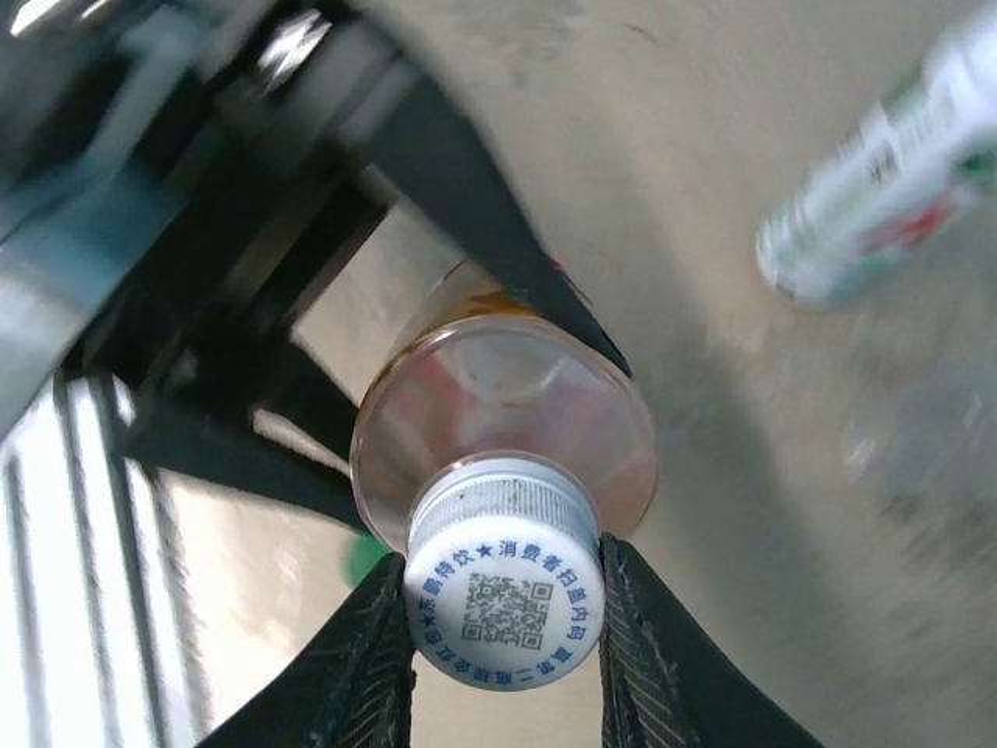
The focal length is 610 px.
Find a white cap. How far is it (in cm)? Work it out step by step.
Location: (503, 575)
Edges: (504, 457), (504, 689)
Apparent size = 689 - 457 = 232 px
Physical size ~ 3.3 cm
Depth = focal length * physical size / apparent size = 610 * 3.3 / 232 = 8.7 cm
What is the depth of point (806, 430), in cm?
34.4
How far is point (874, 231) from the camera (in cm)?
30.3
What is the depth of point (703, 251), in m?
0.378
